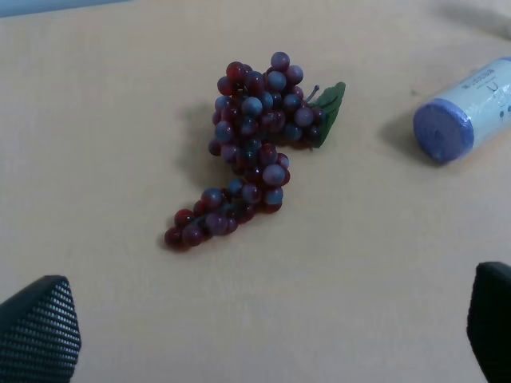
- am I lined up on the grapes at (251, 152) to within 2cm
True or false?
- False.
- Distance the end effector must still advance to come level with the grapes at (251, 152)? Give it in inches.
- 10.0in.
